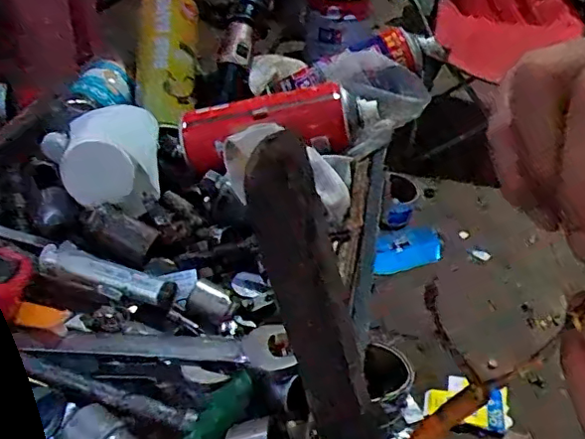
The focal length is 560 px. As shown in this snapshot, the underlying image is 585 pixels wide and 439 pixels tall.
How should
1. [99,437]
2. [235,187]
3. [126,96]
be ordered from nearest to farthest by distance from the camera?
[99,437] < [235,187] < [126,96]

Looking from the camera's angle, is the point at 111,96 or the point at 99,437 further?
the point at 111,96

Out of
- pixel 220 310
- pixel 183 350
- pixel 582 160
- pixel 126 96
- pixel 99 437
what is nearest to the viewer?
pixel 582 160

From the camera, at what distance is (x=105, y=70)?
60.4cm

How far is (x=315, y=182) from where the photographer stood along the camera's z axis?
1.508 ft

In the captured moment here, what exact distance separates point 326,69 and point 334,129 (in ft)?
0.267

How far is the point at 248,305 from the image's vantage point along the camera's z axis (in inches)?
17.72

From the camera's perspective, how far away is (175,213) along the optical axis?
0.510m

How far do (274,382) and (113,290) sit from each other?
5.55 inches

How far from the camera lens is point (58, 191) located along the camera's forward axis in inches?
19.60

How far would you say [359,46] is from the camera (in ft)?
1.878

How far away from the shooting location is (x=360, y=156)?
21.41 inches

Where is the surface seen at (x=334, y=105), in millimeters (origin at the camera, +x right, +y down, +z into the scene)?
(39, -106, 522)

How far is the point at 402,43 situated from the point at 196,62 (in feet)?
0.745

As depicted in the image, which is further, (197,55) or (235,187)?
(197,55)

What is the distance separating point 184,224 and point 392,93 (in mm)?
243

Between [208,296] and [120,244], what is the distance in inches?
3.68

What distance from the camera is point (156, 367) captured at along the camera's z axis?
1.304ft

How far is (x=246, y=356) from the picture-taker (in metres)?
0.377

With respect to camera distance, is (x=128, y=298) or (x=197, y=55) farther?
(x=197, y=55)

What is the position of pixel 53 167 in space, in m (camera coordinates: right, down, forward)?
(-0.232, -0.051, 0.542)

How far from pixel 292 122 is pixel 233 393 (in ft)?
0.869

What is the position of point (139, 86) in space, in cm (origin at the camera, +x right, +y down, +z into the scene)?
(-16.3, -14.2, 59.7)
